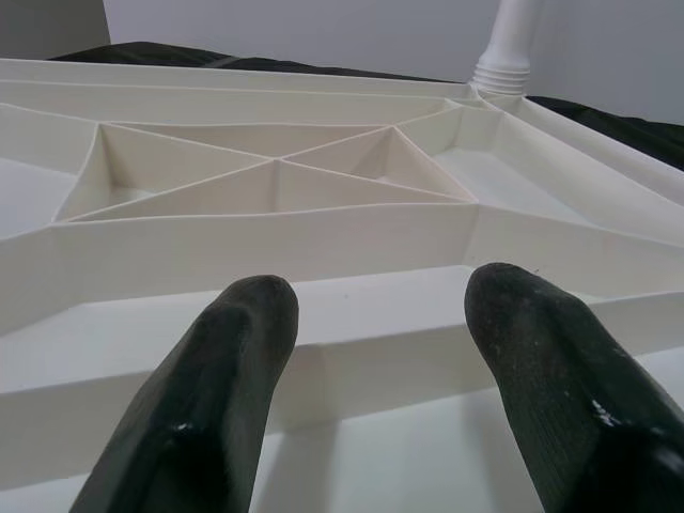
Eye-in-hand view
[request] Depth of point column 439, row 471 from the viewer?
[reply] 119 millimeters
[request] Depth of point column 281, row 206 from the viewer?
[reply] 202 millimeters
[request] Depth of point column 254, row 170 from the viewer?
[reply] 189 millimeters
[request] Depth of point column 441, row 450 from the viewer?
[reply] 124 millimeters
